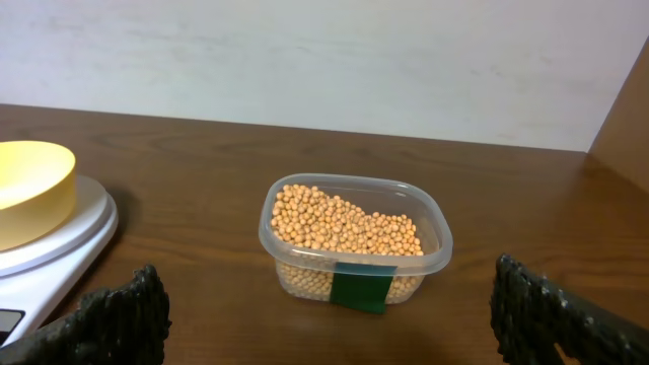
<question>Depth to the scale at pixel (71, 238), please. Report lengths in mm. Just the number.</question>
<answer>282</answer>
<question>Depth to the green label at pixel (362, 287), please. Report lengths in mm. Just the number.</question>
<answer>264</answer>
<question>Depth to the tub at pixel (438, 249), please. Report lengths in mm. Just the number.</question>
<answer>260</answer>
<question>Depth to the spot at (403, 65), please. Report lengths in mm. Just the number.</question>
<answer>563</answer>
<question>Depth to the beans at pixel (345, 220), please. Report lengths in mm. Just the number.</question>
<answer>293</answer>
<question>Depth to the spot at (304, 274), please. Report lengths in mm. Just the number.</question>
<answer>263</answer>
